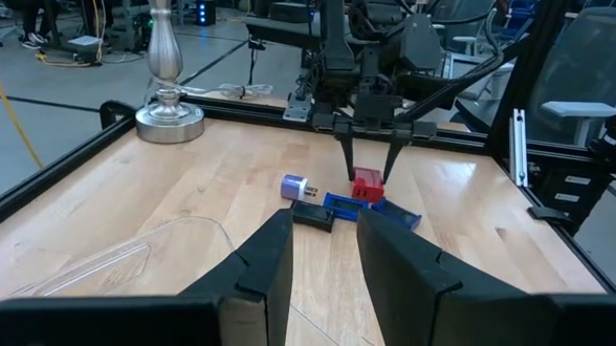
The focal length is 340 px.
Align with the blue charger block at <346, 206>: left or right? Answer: Right.
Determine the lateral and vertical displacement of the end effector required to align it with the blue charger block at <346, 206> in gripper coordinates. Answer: 2.5 inches right and 6.5 inches down.
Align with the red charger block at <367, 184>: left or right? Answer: Right.
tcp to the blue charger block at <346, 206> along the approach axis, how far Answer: 13.0 inches.
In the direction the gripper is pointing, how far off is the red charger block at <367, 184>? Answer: 14.0 inches.
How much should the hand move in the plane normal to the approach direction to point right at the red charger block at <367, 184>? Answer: 3.8 inches right and 5.7 inches down.
